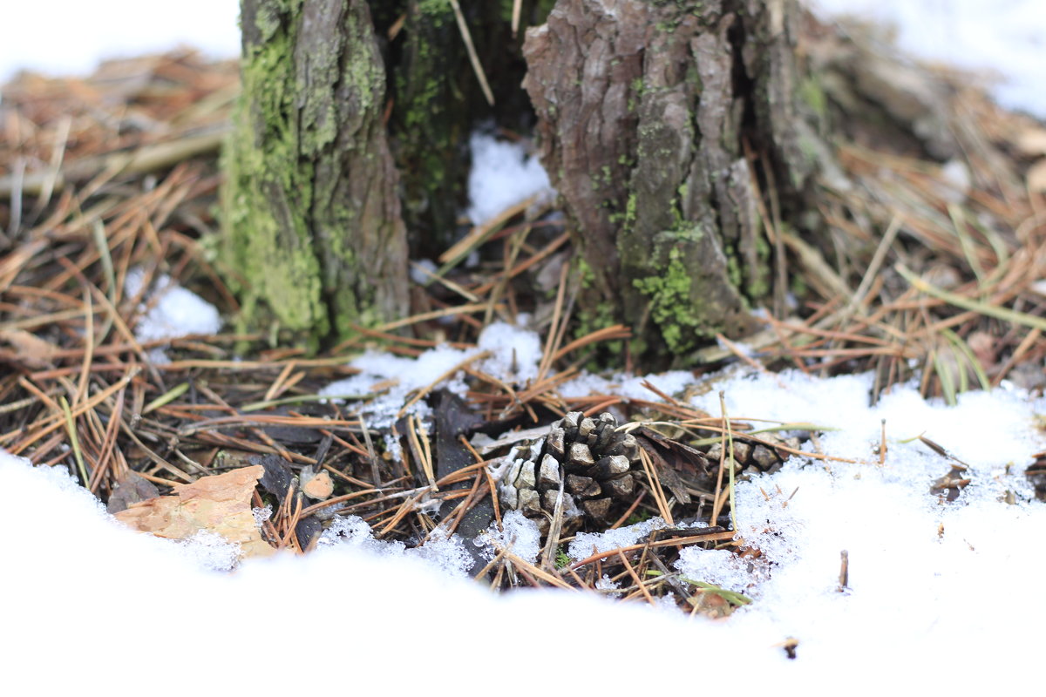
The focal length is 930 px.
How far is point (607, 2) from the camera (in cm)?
29.2
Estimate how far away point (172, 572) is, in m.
0.251
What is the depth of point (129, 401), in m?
0.318
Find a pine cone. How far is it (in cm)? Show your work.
Pixel: (573, 472)
Edges: (501, 497), (638, 450)
Apparent size = √((638 - 501)² + (497 - 450)²) = 145 px
True size ≈ 4.2 cm
Depth = focal length × true size / apparent size = 930 × 4.2 / 145 = 26.9 cm
